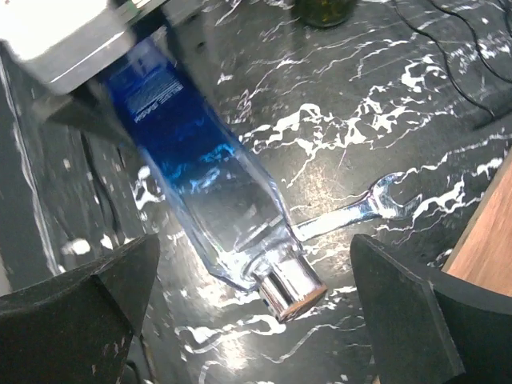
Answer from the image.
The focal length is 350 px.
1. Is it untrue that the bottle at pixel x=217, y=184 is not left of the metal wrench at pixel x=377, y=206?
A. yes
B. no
A
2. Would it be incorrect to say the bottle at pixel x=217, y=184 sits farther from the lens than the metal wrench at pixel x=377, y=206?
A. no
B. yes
B
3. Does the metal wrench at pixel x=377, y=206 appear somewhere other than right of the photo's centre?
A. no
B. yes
A
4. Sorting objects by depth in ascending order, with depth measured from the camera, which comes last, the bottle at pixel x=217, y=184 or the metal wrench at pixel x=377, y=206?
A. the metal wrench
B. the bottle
A
